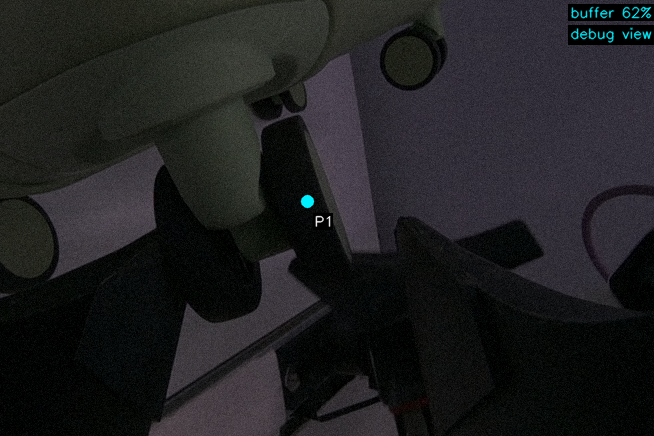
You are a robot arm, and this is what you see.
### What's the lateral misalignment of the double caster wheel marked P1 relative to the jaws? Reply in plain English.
From here, 0.4 centimeters to the right.

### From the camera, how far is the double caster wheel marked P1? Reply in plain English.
Looks like 12.2 centimeters.

